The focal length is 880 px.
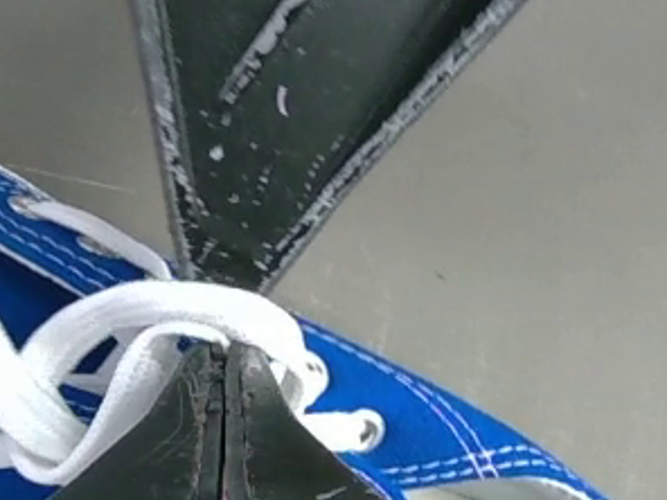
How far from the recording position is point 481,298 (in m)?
0.27

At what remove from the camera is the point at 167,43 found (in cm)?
12.2

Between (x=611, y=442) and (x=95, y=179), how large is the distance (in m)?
0.17

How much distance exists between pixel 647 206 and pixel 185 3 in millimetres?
230

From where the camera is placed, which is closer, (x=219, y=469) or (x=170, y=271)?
(x=219, y=469)

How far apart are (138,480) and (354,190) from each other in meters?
0.19

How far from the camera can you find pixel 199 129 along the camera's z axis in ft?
0.42

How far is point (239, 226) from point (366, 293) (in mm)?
124

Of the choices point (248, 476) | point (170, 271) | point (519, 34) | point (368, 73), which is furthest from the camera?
point (519, 34)

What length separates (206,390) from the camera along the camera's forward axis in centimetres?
11.8

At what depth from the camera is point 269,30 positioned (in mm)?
123

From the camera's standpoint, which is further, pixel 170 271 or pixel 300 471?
pixel 170 271

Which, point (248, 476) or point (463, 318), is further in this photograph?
point (463, 318)

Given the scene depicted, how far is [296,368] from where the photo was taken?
15.2 cm

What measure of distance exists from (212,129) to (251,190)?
0.01 metres

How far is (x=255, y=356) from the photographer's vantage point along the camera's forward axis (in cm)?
13.8

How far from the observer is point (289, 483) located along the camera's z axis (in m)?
0.09

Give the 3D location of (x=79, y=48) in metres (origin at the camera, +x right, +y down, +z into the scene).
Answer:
(-0.072, -0.058, 0.245)

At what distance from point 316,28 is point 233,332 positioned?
4.8 cm

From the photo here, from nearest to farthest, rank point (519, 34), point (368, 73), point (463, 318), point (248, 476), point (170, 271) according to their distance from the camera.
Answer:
1. point (248, 476)
2. point (368, 73)
3. point (170, 271)
4. point (463, 318)
5. point (519, 34)

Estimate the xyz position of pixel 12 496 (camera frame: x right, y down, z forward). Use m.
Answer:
(-0.062, 0.048, 0.164)

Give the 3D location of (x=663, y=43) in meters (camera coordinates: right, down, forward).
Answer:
(0.122, -0.077, 0.346)

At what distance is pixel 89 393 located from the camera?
0.513 feet
